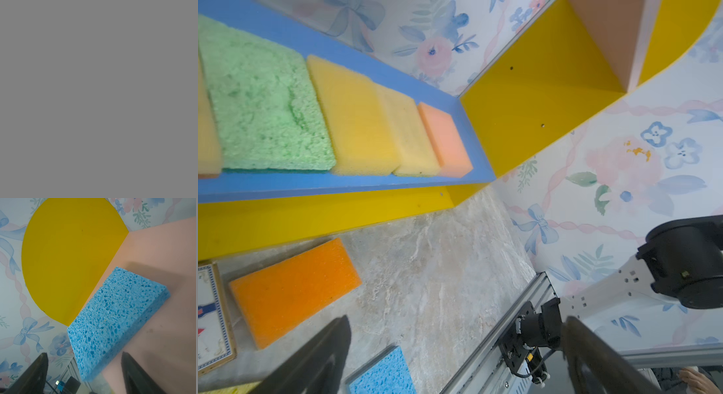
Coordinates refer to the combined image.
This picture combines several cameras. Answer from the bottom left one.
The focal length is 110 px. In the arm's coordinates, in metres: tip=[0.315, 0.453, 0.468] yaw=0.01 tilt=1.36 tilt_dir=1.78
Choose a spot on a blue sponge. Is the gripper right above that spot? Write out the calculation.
Blue sponge: pixel (115, 313)
Where the gripper would land: (106, 368)
Error right in the image ~ 0.029 m
Error up in the image ~ 0.044 m
Image right, in the arm's axes = (cos(yaw), sin(yaw)) = (cos(0.01), sin(0.01)) = (1.000, 0.010)
Image up, in the arm's axes = (-sin(yaw), cos(yaw)) = (-0.010, 1.000)
Move = error right * image right + error up * image up = 0.029 * (1.000, 0.010) + 0.044 * (-0.010, 1.000) = (0.029, 0.044) m
Goal = tip + move = (0.315, 0.453) + (0.029, 0.044) = (0.344, 0.497) m
Length of the move = sqrt(0.029**2 + 0.044**2) = 0.053 m
Lined up (within 0.02 m)? 0.053 >= 0.02, so no
